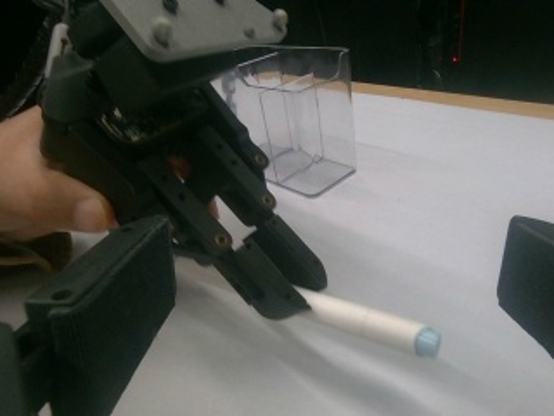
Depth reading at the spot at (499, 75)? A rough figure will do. 1704 mm
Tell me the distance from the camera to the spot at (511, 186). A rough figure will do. 268 mm
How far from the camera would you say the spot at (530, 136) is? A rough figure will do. 328 mm
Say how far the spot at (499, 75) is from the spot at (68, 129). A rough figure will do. 2010 mm
